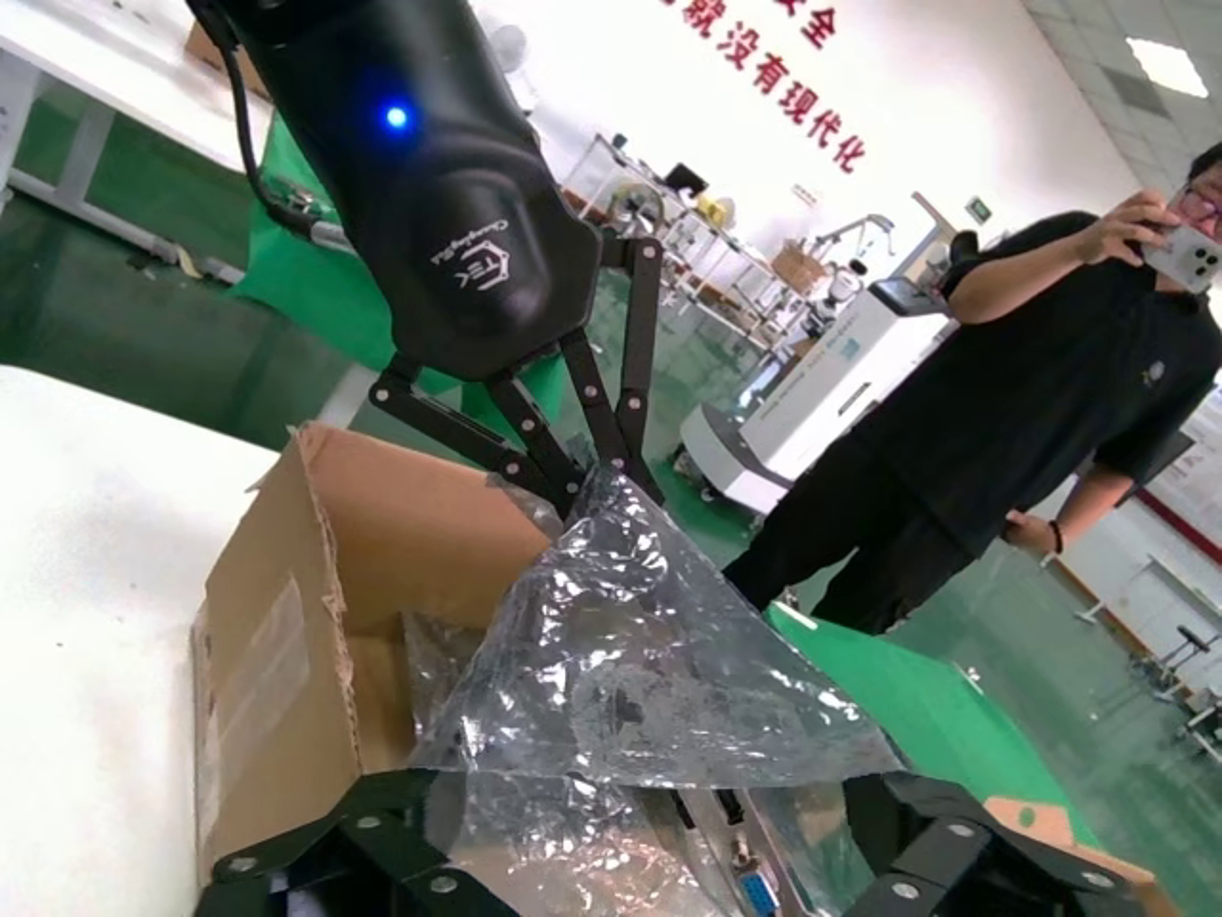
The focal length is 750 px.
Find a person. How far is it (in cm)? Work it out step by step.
Position in the image: (993, 384)
Opposite edges: (942, 344), (1138, 480)
Size in pixels = √((1138 - 942)² + (480 - 344)²) = 239 px
True size ≈ 49.5 cm
Distance from the camera = focal length × true size / size in pixels = 750 × 49.5 / 239 = 155.3 cm
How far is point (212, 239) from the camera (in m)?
2.299
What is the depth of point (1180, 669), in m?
6.219
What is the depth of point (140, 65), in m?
1.218
